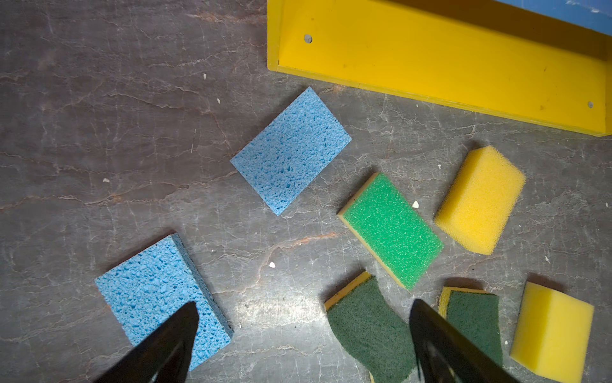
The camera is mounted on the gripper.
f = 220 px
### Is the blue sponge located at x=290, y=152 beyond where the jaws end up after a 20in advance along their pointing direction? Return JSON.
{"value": false}

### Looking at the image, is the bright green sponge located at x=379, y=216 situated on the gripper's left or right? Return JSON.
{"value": "right"}

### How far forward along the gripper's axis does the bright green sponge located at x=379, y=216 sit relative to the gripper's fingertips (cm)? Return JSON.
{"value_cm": 14.3}

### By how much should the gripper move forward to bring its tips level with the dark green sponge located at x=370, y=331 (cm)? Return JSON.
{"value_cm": 8.1}

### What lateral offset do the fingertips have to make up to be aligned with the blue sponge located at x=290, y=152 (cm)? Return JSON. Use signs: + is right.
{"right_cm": -1.5}

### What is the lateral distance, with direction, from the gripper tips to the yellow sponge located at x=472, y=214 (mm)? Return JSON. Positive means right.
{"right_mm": 203}

